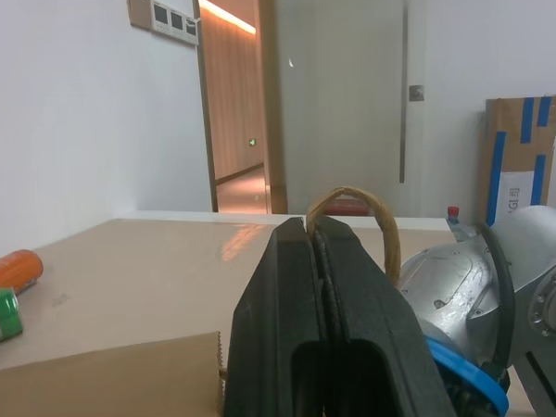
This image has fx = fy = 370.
The picture puts point <462, 368> at a depth of 14.3 centimetres.
Checking point <524, 334> against point <192, 31>, the one with less depth is point <524, 334>.
The distance from the camera to point <516, 299> is 17.9 centimetres.
Of point <426, 319> and point <497, 245>, the camera is closer to point <426, 319>.
The range from the camera to point <451, 265> is 19.9 centimetres.
